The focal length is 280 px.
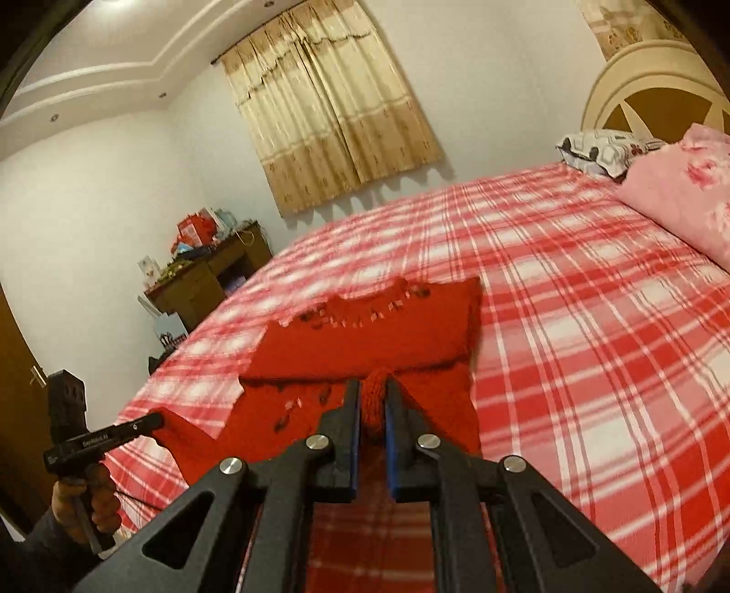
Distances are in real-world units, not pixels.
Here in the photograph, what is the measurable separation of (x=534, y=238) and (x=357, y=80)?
2.041 m

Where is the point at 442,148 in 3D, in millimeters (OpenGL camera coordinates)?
(573, 1279, -1835)

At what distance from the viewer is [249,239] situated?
238.4 centimetres

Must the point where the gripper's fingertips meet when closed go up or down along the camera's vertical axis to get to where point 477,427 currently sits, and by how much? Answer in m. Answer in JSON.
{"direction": "down", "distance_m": 0.068}

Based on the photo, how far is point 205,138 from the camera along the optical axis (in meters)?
2.124

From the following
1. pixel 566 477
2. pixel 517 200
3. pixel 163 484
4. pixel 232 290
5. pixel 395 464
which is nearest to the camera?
pixel 395 464

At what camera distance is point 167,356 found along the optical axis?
172.3 centimetres

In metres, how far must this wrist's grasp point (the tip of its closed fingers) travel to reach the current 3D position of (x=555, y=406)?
0.192

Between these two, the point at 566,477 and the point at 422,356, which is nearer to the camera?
the point at 566,477

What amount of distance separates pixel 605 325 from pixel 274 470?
0.354 meters

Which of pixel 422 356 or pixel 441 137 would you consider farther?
pixel 441 137

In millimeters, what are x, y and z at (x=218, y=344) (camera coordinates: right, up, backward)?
(-402, -82, -672)

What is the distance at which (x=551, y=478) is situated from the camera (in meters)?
0.153

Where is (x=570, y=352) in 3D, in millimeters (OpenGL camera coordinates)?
(220, -42, -245)

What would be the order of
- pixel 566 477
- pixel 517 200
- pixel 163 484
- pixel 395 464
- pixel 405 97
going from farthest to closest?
pixel 405 97 > pixel 517 200 > pixel 163 484 > pixel 566 477 > pixel 395 464

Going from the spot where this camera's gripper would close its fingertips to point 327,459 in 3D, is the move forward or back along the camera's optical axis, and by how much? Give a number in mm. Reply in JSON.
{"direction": "back", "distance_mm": 55}

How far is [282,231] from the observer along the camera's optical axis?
2.570 metres

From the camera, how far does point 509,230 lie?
1.859 ft

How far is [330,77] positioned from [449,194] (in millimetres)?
1602

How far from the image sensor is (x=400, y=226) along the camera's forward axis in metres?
0.933

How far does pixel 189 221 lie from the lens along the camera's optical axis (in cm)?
208.4

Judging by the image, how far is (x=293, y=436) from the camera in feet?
1.002

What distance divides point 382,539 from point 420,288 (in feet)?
1.300

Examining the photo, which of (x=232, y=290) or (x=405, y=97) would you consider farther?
(x=232, y=290)

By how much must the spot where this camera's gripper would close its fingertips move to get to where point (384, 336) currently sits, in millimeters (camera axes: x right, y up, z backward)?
(23, 3, -278)

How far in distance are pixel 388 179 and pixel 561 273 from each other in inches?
79.29

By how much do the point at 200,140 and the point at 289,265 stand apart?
7.991 feet
